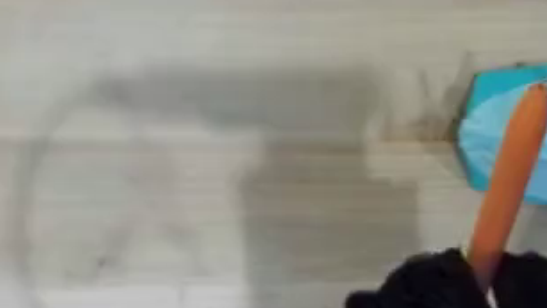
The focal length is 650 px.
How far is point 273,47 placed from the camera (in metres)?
0.413

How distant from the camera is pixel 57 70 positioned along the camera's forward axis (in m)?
0.406

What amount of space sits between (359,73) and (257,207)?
0.350 ft

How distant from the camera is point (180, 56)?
0.410 m

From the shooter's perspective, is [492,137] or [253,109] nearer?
[492,137]

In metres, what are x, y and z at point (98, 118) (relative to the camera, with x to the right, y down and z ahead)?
(-0.104, -0.021, 0.408)

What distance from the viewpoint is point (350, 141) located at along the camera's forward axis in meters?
0.417

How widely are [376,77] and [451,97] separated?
0.168 feet

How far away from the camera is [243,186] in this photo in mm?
414

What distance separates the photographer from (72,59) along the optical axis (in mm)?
407

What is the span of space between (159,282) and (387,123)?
0.581 feet

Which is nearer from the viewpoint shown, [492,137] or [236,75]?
[492,137]

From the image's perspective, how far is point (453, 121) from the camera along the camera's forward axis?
0.421 m

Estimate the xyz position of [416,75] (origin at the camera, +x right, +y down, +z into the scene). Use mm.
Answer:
(92, -50, 419)

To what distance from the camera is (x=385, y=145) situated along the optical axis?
41.9 cm

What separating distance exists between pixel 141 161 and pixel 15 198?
0.078 meters

